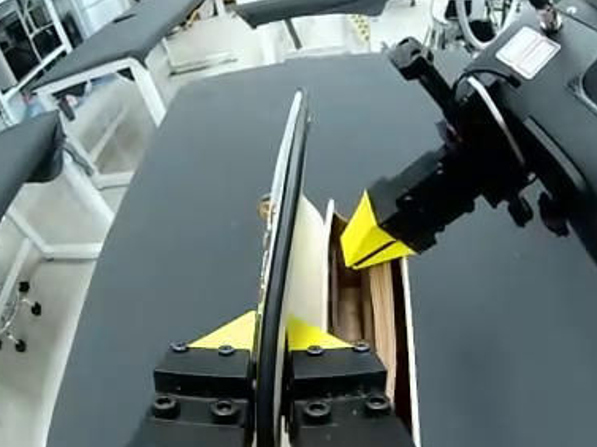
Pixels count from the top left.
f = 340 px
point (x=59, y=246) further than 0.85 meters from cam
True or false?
True
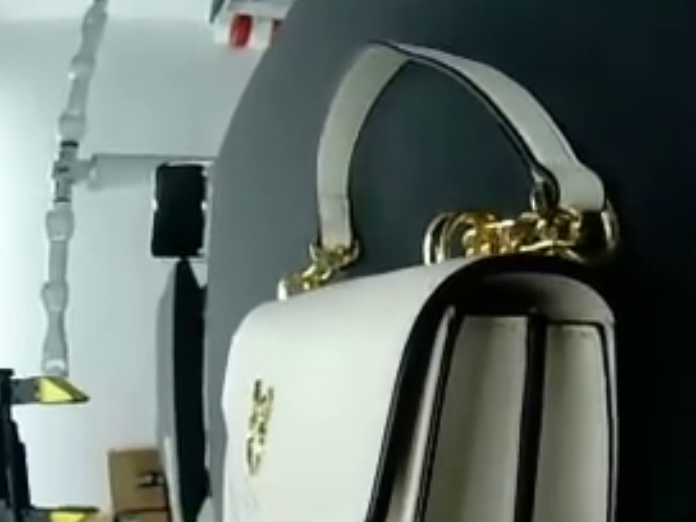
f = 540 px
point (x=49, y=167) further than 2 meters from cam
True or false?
True
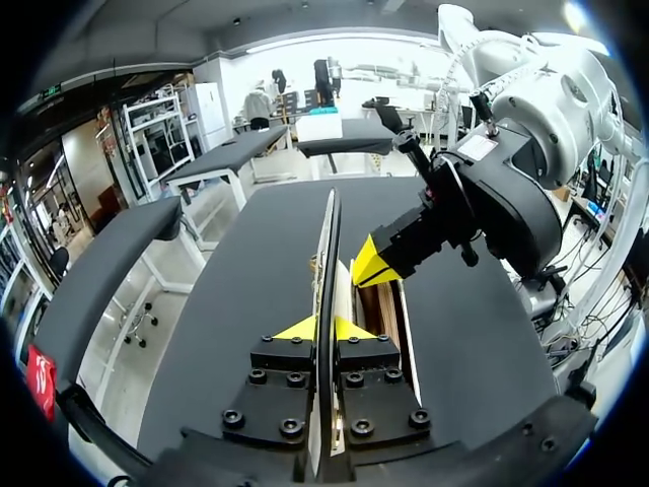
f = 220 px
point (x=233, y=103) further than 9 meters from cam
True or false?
False
